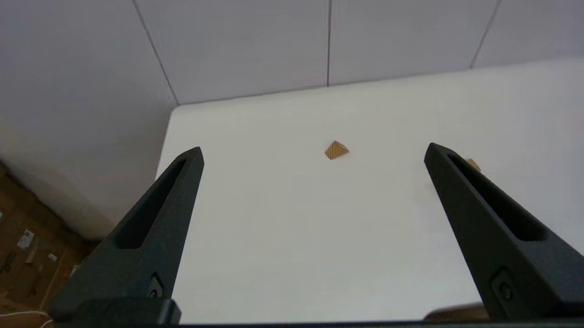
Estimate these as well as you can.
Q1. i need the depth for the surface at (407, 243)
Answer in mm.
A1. The range from the camera to the surface at (407, 243) is 478mm.

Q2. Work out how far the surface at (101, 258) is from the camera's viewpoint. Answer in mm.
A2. The camera sees the surface at (101, 258) at a depth of 71mm.

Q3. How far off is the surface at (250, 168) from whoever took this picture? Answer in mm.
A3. From the viewpoint of this photo, the surface at (250, 168) is 604mm away.

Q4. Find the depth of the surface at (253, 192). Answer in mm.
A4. The surface at (253, 192) lies at roughly 563mm from the camera.

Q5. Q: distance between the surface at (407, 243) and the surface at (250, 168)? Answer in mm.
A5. From the surface at (407, 243) to the surface at (250, 168) it is 327mm.

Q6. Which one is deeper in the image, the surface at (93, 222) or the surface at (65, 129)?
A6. Of the two, the surface at (65, 129) and the surface at (93, 222), the farther is the surface at (93, 222).

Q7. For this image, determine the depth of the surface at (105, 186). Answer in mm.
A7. The surface at (105, 186) sits 966mm from the camera.

